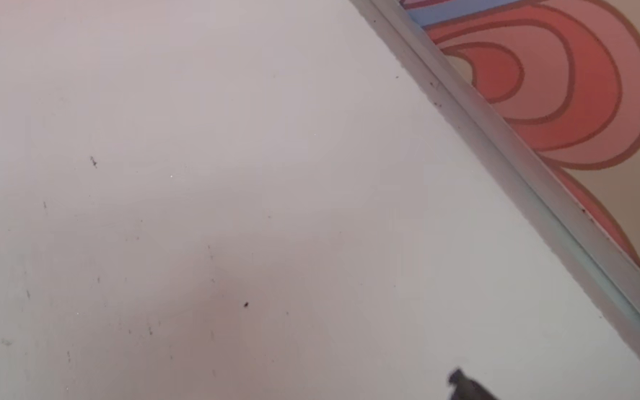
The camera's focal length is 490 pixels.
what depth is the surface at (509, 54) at ~35.3 centimetres.
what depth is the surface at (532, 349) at ~24.4 centimetres.
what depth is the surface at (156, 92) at ~27.4 centimetres.
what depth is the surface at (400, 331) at ~23.3 centimetres.
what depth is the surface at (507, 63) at ~35.7 centimetres.
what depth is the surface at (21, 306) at ~19.6 centimetres.
